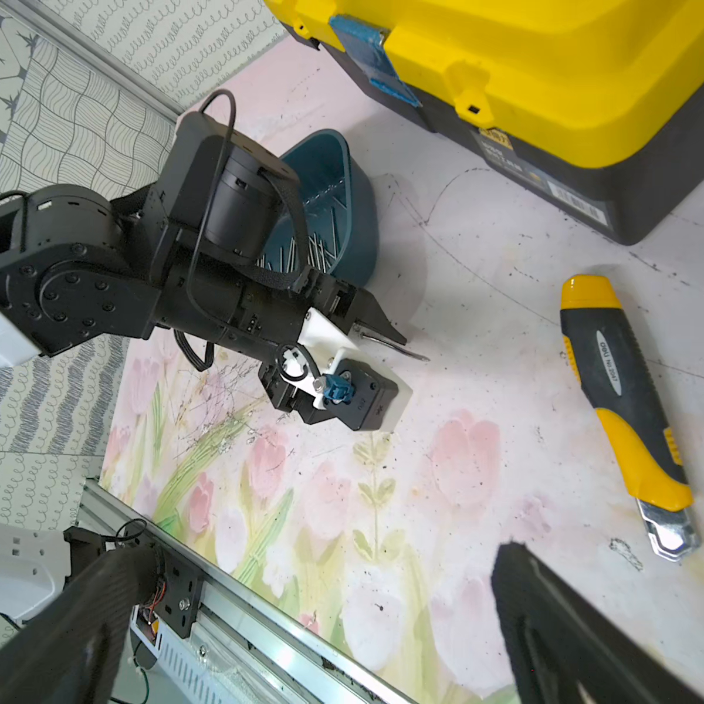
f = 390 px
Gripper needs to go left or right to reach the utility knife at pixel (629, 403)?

Right

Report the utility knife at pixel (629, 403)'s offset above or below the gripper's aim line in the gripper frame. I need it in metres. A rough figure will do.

0.04 m down

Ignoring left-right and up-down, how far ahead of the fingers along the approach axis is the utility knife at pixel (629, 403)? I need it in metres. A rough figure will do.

0.13 m

